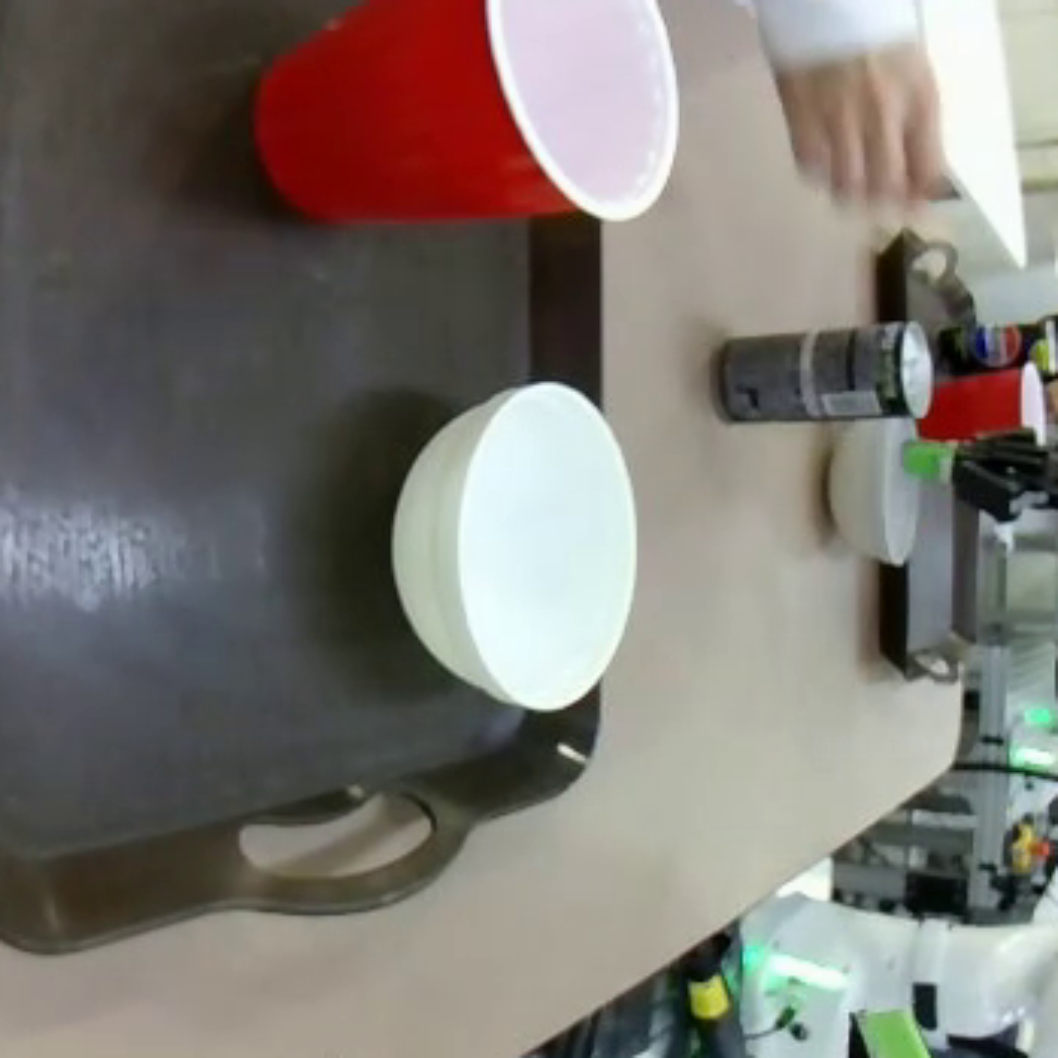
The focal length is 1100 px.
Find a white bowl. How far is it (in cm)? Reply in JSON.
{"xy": [513, 547], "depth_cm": 35.9}
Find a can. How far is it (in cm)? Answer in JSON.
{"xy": [871, 371], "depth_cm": 55.1}
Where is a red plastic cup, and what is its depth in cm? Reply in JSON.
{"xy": [498, 83], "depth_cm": 24.6}
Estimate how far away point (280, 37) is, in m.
0.319
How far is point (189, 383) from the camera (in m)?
0.307
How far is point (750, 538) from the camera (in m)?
0.663
